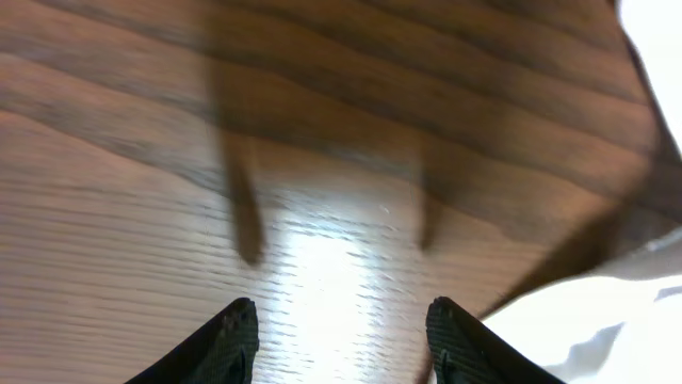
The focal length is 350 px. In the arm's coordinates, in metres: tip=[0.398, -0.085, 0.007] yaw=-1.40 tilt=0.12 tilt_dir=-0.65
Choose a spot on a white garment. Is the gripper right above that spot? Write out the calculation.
White garment: at (593, 325)
Where the gripper would land: (336, 278)
Gap right in the image ≈ 0.092 m
Gap up in the image ≈ -0.024 m
Image right, in the arm's axes = (cos(yaw), sin(yaw)) = (cos(-1.40), sin(-1.40)) = (0.170, -0.985)
Image up, in the arm's axes = (-sin(yaw), cos(yaw)) = (0.985, 0.170)
Move = gap right × image right + gap up × image up = 0.092 × (0.170, -0.985) + (-0.024) × (0.985, 0.170) = (-0.008, -0.095) m
Target = tip + move = (0.398, -0.085) + (-0.008, -0.095) = (0.390, -0.180) m
Distance to move = √((-0.008)² + (-0.095)²) = 0.095 m
Lined up (within 0.02 m)? 0.095 ≥ 0.02, so no
